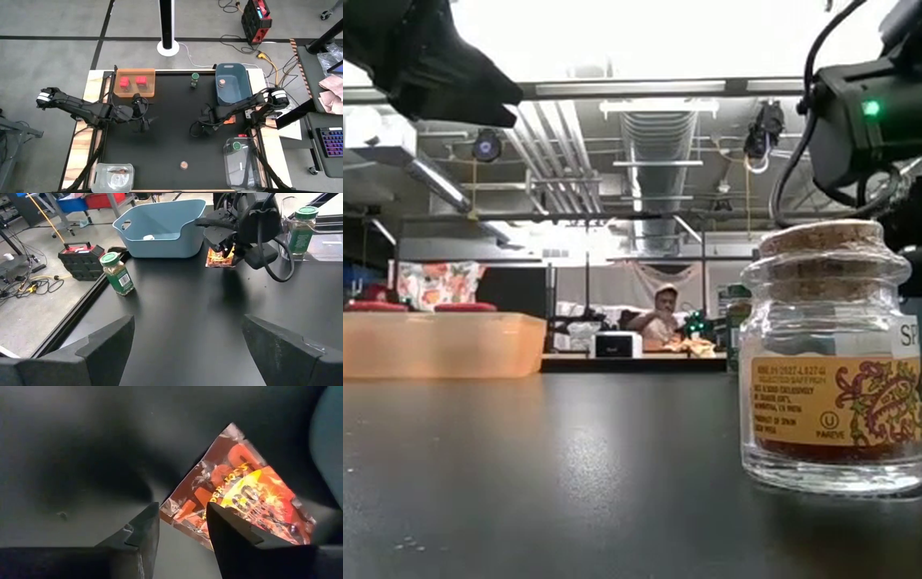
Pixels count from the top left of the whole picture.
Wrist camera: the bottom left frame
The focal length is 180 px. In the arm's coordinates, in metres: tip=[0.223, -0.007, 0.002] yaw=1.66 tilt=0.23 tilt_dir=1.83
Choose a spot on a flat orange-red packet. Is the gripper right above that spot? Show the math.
Flat orange-red packet: at (241, 506)
Where the gripper would land: (177, 497)
Offset right in the image ≈ 0.053 m
Offset up in the image ≈ -0.011 m
Image right, in the arm's axes = (cos(yaw), sin(yaw)) = (cos(1.66), sin(1.66)) = (-0.089, 0.996)
Image up, in the arm's axes = (-sin(yaw), cos(yaw)) = (-0.996, -0.089)
Move = offset right · image right + offset up · image up = 0.053 · (-0.089, 0.996) + (-0.011) · (-0.996, -0.089) = (0.006, 0.054) m
Goal = tip + move = (0.223, -0.007) + (0.006, 0.054) = (0.229, 0.047) m
Distance to move = √(0.006² + 0.054²) = 0.054 m
Lined up (within 0.02 m)? 0.054 ≥ 0.02, so no
